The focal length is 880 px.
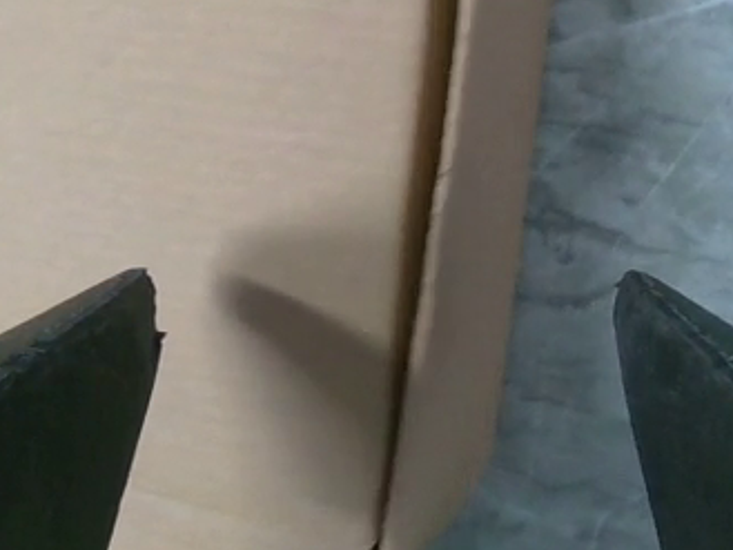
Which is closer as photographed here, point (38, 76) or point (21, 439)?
point (21, 439)

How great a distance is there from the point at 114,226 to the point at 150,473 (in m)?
0.049

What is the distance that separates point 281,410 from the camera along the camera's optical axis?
0.164m

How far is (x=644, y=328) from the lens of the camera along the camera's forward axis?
0.134m

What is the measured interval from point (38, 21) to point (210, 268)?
0.197 feet

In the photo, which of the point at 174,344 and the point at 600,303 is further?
the point at 600,303

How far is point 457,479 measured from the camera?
193 mm

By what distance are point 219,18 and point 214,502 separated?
0.091 m

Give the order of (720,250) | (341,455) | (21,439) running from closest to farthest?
1. (21,439)
2. (341,455)
3. (720,250)

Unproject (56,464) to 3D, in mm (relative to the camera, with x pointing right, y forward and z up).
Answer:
(-39, 116, -24)

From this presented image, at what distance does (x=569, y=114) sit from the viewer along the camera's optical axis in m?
0.195

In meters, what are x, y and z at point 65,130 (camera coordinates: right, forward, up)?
(-0.058, 0.172, 0.028)

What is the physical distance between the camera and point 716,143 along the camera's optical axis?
0.182 m

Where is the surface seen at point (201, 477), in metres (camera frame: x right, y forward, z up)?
(-0.031, 0.175, -0.038)

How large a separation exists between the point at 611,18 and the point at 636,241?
50 mm

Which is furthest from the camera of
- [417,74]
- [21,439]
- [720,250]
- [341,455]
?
[720,250]

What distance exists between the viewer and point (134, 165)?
0.546ft

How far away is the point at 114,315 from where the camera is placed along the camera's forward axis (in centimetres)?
13.3

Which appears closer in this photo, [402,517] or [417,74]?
[417,74]

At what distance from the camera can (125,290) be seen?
0.139 m

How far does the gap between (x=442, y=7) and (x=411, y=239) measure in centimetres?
3.9

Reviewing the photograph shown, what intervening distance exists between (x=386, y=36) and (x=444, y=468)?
88 millimetres

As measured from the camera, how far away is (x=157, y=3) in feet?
0.518
